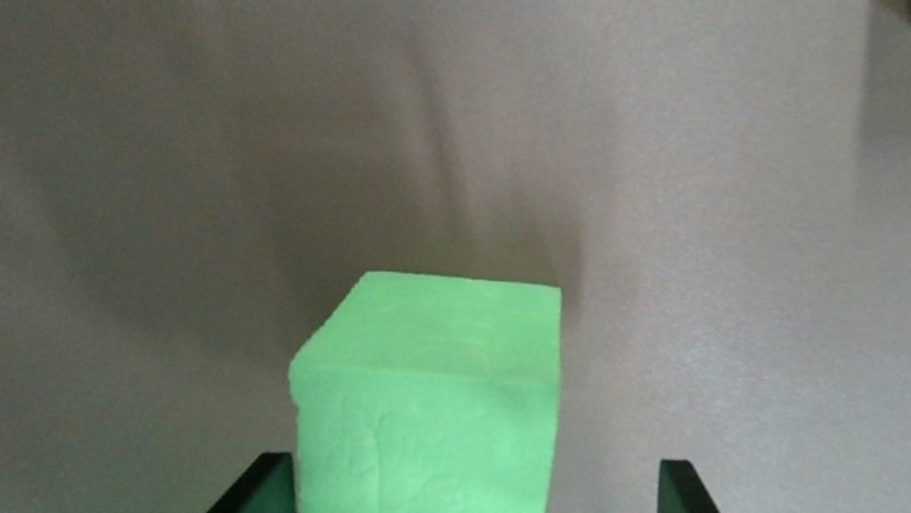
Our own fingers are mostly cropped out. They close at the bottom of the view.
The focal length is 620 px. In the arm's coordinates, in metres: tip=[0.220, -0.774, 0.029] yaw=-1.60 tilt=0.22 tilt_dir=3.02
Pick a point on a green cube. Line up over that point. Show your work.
Green cube: at (432, 433)
Spot straight below the gripper: (477, 490)
Offset right in the image ≈ -0.007 m
Offset up in the image ≈ 0.032 m
Image right, in the arm's axes = (cos(yaw), sin(yaw)) = (cos(-1.60), sin(-1.60)) = (-0.029, -1.000)
Image up, in the arm's axes = (-sin(yaw), cos(yaw)) = (1.000, -0.029)
Move = offset right × image right + offset up × image up = -0.007 × (-0.029, -1.000) + 0.032 × (1.000, -0.029) = (0.032, 0.006) m
New position = tip + move = (0.220, -0.774) + (0.032, 0.006) = (0.252, -0.768) m
Length of the move = √(0.032² + 0.006²) = 0.033 m
Lined up already (within 0.02 m)? 0.033 ≥ 0.02, so no
